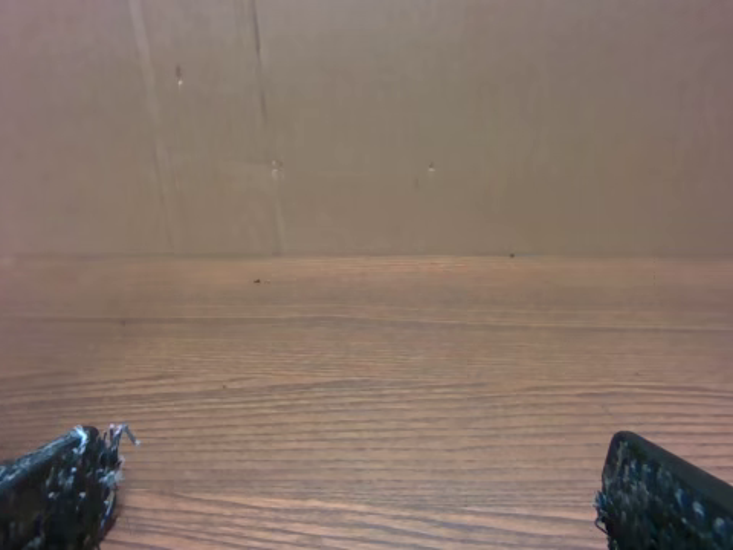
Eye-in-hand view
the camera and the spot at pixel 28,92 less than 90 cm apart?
Yes.
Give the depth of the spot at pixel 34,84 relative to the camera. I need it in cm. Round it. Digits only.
59
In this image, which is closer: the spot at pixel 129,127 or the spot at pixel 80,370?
spot at pixel 80,370
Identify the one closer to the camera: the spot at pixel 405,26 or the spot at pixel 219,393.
spot at pixel 219,393
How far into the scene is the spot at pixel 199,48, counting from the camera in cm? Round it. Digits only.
56
